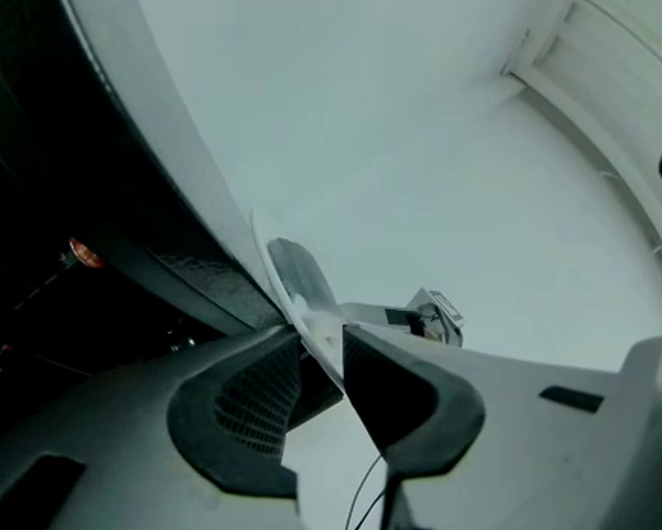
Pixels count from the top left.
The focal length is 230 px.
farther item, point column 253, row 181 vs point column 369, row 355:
Point column 253, row 181.
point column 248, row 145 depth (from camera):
42 centimeters.
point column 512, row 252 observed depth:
64 centimeters.
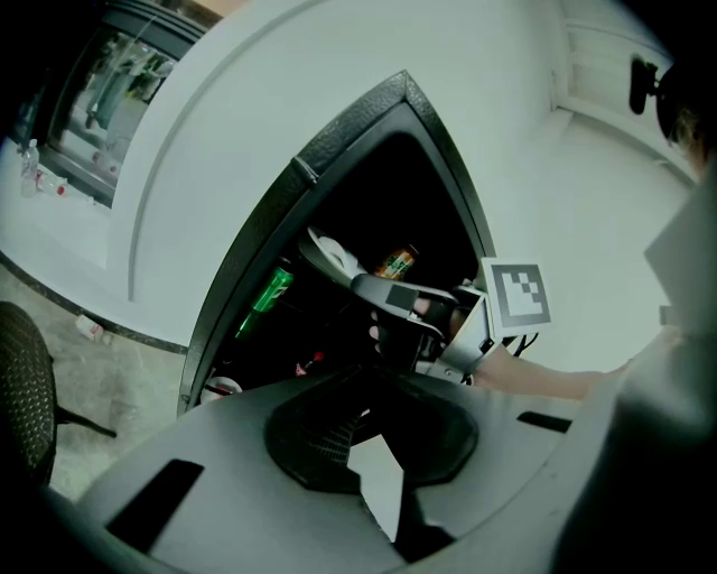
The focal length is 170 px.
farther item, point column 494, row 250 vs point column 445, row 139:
Point column 494, row 250.
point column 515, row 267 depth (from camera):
11 centimeters.
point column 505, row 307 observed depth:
10 centimeters.
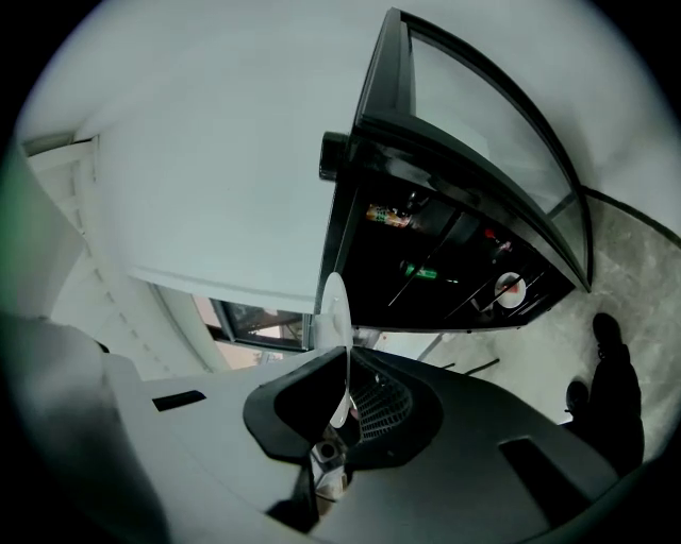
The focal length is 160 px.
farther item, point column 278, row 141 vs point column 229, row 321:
Point column 229, row 321.
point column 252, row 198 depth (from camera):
52 centimeters.
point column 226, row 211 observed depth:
54 centimeters.
